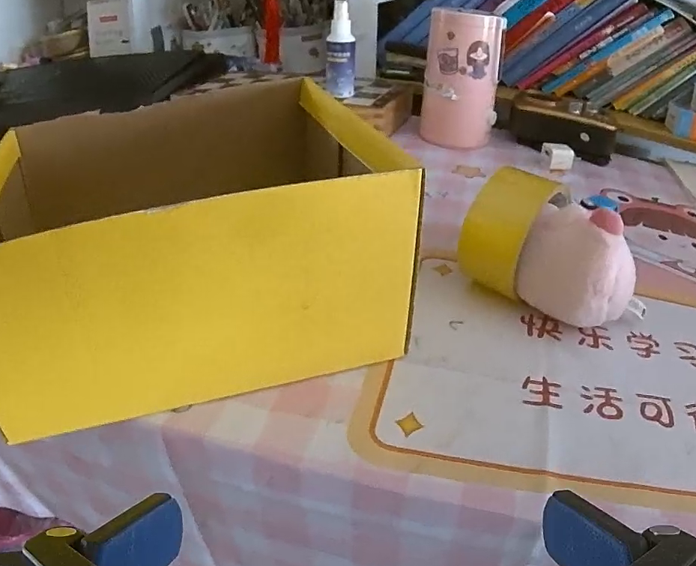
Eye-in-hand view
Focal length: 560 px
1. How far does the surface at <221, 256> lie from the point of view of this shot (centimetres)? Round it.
25
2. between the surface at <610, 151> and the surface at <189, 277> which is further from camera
surface at <610, 151>
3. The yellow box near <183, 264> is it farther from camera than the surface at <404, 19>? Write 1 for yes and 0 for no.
0
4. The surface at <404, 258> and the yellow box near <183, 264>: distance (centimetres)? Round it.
11
